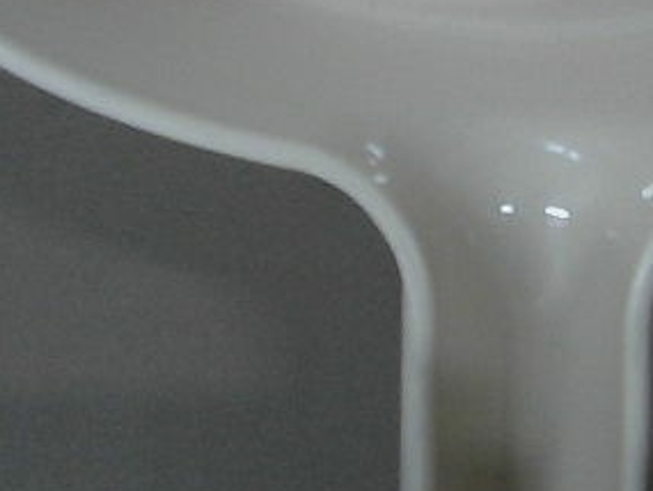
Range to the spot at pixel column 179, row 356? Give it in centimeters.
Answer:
20.7
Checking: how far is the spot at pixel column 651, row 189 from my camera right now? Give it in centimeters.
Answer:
15.2
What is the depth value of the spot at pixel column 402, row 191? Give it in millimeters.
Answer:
153
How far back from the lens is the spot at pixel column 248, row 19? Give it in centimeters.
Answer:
17.0
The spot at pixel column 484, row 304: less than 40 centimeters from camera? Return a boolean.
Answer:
True
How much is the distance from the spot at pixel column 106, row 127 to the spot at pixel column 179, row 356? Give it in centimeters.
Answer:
4.5
